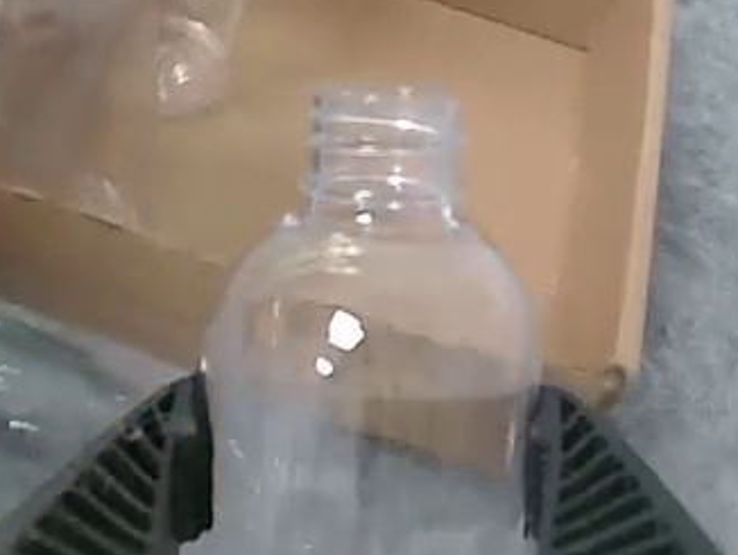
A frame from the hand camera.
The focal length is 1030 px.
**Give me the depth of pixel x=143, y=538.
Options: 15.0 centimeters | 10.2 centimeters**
10.2 centimeters

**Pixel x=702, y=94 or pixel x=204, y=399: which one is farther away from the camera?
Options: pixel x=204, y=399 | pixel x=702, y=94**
pixel x=702, y=94

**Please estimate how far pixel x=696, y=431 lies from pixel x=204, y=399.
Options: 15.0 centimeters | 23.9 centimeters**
15.0 centimeters

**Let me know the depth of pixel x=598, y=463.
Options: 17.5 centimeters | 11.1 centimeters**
11.1 centimeters

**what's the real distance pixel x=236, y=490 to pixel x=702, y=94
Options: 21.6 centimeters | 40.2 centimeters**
21.6 centimeters

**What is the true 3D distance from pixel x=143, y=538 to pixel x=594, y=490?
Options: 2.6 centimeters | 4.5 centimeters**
4.5 centimeters

